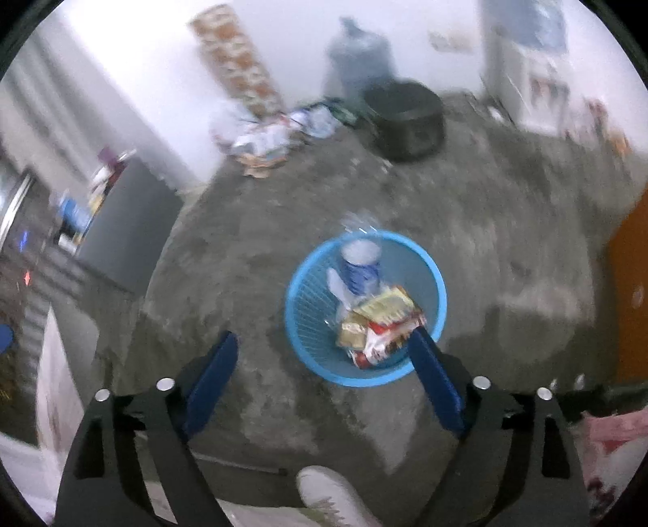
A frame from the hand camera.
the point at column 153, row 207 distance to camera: 97.0 cm
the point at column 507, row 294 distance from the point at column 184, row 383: 61.7 cm
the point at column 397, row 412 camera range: 45.1 cm
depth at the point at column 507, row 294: 46.2 cm
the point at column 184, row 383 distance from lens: 7.1 cm
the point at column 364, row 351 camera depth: 45.3 cm
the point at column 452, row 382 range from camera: 7.2 cm
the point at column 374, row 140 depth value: 84.8 cm
